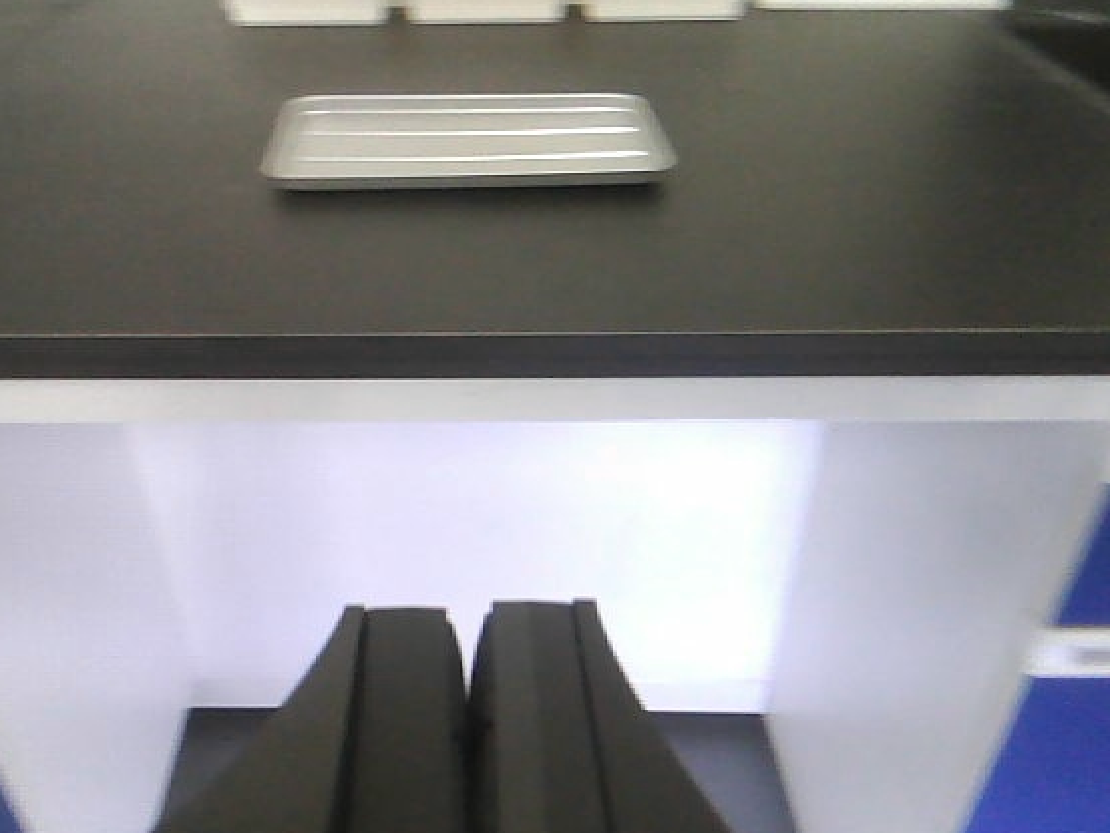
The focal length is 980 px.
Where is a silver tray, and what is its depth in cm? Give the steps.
Position in the image: (406, 138)
Edges: (269, 143), (667, 140)
Size in the image = √((667 - 269)² + (143 - 140)²) = 398 px
Physical size ≈ 24.7 cm
Distance from the camera = focal length · physical size / size in the image = 980 · 24.7 / 398 = 60.8 cm
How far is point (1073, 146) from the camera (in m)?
0.591
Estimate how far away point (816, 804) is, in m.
0.928
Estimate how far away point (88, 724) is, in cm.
78.1
